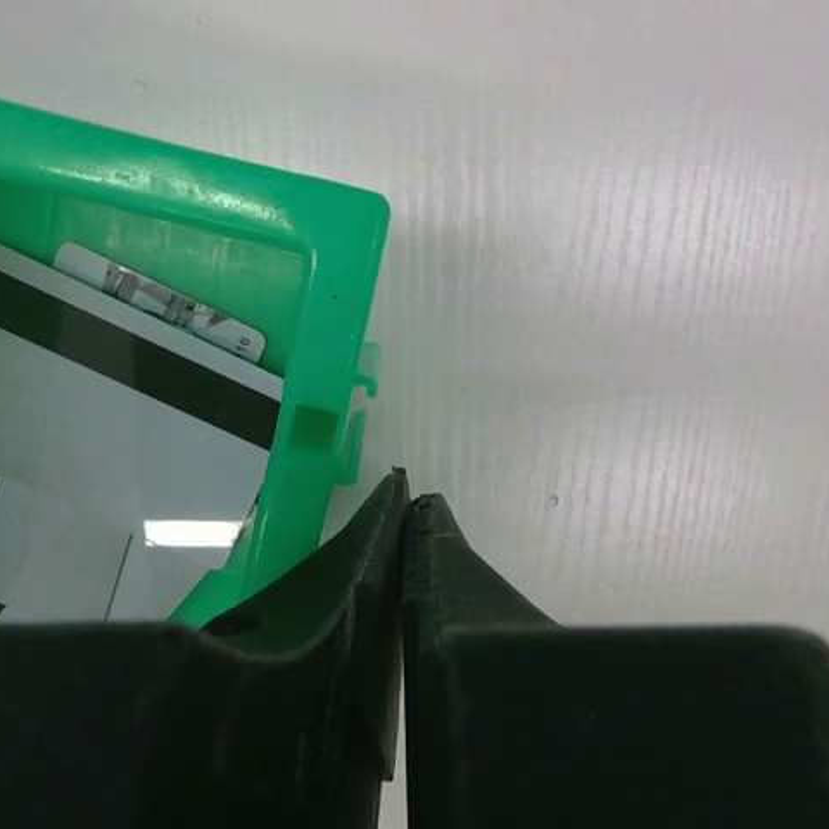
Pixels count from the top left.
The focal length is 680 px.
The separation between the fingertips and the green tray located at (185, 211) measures 79 mm.
